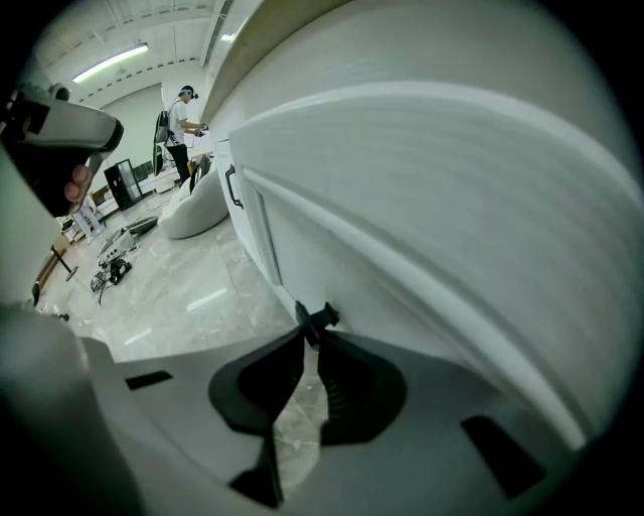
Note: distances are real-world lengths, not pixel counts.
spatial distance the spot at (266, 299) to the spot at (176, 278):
66.1 centimetres
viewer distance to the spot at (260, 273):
83.0 centimetres
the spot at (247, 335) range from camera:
58.0 centimetres
